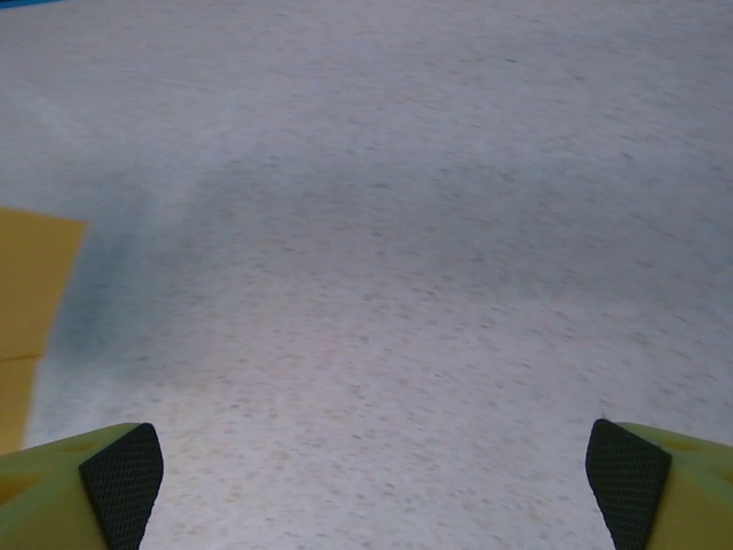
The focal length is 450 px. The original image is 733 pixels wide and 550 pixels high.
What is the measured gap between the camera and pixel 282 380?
1.101ft

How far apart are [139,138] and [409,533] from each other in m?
0.444

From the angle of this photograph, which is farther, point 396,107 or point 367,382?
point 396,107

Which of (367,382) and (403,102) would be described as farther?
(403,102)

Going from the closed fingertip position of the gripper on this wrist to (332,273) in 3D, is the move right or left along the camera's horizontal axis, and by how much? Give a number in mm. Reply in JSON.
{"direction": "left", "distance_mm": 29}

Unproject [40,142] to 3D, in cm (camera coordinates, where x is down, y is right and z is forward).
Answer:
(-15.5, -37.0, 50.0)

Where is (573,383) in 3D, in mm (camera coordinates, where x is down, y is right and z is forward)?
(67, 132, 287)

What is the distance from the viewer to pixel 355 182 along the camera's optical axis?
14.93 inches

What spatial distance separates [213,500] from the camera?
31.8 centimetres

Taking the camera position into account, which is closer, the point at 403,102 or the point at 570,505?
the point at 570,505

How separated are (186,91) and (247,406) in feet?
1.114

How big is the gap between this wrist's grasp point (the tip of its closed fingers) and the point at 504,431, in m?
0.222

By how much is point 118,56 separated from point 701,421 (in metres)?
0.652

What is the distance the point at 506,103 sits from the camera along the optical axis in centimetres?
37.0

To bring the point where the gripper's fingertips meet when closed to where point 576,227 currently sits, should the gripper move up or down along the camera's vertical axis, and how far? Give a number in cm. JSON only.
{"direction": "up", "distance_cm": 7.2}

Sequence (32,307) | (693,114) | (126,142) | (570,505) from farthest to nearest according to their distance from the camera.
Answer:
(126,142) → (693,114) → (32,307) → (570,505)

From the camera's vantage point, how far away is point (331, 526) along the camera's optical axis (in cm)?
29.3

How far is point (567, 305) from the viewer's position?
0.305 m

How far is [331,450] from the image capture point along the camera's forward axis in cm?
31.0

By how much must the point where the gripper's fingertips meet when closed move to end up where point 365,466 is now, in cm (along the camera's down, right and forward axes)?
(9.1, -0.3, 20.8)

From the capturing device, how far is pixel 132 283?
401 millimetres

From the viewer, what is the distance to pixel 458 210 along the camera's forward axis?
34.8 centimetres

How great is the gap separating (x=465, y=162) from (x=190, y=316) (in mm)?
260

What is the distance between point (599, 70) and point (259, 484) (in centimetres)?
41.2

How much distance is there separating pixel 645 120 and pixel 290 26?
34.9 cm

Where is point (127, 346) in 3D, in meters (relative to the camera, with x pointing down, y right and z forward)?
(0.057, -0.205, 0.379)

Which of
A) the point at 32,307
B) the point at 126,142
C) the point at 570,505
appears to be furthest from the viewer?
the point at 126,142
